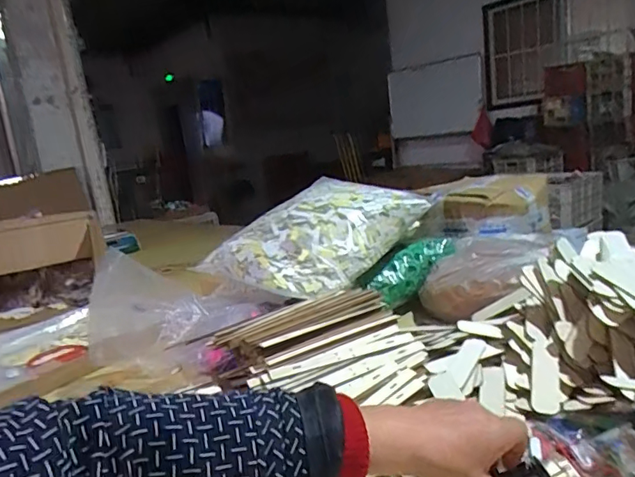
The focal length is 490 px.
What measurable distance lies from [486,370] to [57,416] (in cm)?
47.4

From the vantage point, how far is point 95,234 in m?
1.131

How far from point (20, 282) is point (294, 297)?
848 mm

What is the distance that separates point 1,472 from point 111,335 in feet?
2.342

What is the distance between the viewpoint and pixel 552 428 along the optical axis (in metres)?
0.491

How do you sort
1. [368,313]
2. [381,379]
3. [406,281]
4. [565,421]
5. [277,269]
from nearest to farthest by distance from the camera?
1. [565,421]
2. [381,379]
3. [368,313]
4. [277,269]
5. [406,281]

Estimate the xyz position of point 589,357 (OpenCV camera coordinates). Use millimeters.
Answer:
(308, 135, 551)

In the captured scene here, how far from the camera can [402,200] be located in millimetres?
868

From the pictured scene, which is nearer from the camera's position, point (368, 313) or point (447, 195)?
point (368, 313)

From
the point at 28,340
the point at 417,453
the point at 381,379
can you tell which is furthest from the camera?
the point at 28,340

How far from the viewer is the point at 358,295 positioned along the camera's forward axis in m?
0.690

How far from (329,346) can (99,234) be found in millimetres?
749

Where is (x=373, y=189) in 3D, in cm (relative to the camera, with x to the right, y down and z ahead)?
(9.9, -8.6, 86.0)

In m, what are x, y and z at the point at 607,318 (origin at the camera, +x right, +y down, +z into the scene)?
(0.309, 0.085, 0.517)

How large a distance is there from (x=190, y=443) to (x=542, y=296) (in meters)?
0.482

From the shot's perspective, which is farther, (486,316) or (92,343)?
(92,343)

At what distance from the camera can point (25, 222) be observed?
1147 millimetres

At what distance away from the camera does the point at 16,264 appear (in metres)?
1.096

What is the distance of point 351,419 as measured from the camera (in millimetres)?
344

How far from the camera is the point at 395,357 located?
61.4 centimetres

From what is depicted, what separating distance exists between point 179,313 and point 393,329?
1.045 ft

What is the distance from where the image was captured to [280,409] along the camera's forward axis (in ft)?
1.099

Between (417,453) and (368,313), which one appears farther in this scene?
(368,313)
